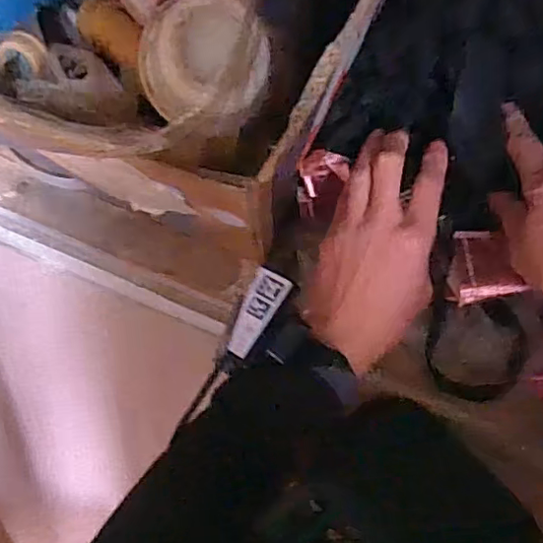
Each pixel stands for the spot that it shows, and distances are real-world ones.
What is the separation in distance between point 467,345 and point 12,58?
0.449 meters

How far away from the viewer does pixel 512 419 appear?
580mm

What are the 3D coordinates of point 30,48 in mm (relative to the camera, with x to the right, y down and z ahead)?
(-192, -171, 468)

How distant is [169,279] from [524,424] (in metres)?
0.391

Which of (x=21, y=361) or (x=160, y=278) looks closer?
(x=160, y=278)

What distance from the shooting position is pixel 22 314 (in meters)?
0.707

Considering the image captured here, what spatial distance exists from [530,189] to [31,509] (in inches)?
25.49

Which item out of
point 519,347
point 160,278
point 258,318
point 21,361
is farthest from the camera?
point 21,361

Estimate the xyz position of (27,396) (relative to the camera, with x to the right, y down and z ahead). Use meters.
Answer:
(-0.316, 0.163, 0.697)

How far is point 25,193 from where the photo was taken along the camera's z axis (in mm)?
592

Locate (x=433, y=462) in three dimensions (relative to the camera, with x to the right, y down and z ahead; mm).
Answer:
(185, 223, 642)

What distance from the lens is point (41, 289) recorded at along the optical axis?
0.719 meters

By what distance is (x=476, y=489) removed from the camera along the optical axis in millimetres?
617

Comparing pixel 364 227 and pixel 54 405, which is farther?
pixel 54 405

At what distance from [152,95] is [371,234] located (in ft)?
0.628

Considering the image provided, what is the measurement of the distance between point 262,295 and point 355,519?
0.411 metres

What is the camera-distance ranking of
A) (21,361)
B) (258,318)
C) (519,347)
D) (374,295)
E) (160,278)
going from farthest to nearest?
(21,361) → (160,278) → (519,347) → (374,295) → (258,318)

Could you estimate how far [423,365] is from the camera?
539 mm

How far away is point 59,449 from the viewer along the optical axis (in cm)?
70.2

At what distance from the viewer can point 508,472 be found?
1.952 ft

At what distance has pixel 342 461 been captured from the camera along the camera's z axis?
0.668 metres

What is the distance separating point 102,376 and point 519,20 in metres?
0.590
